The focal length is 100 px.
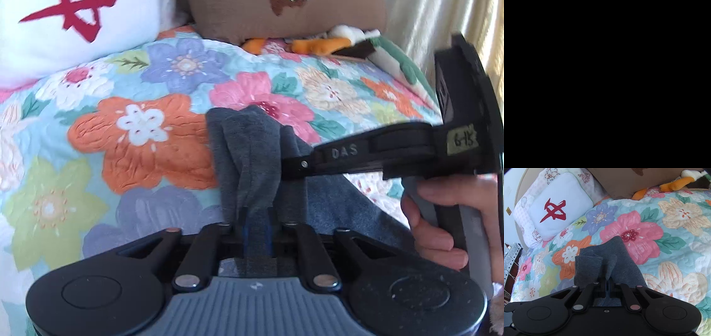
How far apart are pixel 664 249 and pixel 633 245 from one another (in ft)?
0.229

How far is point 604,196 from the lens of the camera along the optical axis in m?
0.415

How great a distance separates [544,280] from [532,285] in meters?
0.106

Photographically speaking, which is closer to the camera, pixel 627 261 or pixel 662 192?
pixel 627 261

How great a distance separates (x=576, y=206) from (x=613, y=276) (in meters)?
0.352

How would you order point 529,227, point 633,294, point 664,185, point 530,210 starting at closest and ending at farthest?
point 633,294, point 664,185, point 530,210, point 529,227

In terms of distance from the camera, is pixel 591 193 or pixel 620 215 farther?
pixel 591 193

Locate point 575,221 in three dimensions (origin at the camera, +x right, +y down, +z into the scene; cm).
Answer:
(-13.9, -16.2, 39.1)

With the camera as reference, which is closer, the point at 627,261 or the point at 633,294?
the point at 633,294

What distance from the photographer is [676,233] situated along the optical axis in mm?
175

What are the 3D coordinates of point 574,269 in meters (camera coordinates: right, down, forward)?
(-0.085, 0.031, 0.243)

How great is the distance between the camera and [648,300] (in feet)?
0.202

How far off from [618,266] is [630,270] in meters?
0.024

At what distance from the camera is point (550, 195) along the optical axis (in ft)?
1.015

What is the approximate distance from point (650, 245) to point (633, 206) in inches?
5.85

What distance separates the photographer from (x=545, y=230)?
406 millimetres

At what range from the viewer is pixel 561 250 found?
0.976 ft

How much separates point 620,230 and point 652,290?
0.201 m

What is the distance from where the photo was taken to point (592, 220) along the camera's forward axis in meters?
0.333

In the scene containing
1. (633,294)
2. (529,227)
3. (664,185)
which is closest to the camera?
(633,294)

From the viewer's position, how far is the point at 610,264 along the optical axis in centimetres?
15.2

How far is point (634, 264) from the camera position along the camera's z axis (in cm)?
16.2

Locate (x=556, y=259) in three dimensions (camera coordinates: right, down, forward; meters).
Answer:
(-0.161, 0.006, 0.285)
